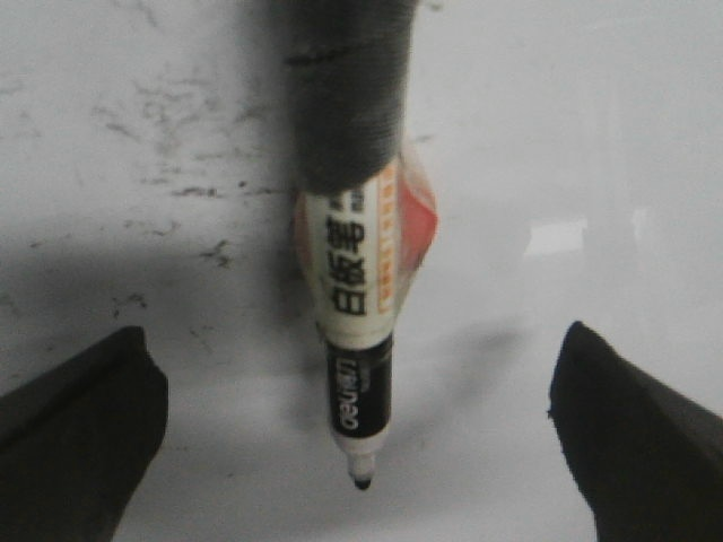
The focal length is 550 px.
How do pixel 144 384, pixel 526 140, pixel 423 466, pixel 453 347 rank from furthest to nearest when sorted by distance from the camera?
pixel 423 466, pixel 453 347, pixel 526 140, pixel 144 384

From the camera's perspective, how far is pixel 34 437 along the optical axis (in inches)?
2.70

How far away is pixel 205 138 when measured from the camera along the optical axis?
10.9cm

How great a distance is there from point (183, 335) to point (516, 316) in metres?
0.086

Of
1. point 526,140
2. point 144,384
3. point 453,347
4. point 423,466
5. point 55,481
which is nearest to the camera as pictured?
point 55,481

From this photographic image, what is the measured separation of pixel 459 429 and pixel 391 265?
3.75 inches

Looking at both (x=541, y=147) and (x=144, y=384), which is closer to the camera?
(x=144, y=384)

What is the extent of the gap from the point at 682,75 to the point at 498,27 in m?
0.041

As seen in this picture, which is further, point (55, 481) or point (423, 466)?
point (423, 466)

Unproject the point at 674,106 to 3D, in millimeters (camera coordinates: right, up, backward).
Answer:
(65, 29, -116)

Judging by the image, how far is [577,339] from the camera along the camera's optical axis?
0.318ft

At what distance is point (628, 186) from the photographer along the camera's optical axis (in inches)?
4.97

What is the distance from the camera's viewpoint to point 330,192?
0.291 feet

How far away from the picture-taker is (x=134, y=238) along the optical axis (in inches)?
4.73

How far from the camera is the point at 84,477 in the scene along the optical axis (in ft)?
0.253

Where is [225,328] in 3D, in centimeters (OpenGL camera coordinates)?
(-3.4, -2.0, -13.8)

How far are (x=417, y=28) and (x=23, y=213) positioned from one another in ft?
0.284

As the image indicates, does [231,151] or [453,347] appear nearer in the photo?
[231,151]

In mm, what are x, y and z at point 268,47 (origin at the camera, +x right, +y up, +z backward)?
(-17, 36, -100)

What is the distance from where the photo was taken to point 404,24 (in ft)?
0.255

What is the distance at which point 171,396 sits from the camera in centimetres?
15.0

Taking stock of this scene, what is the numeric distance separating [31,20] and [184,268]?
0.056 meters

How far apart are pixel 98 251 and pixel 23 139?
27 mm
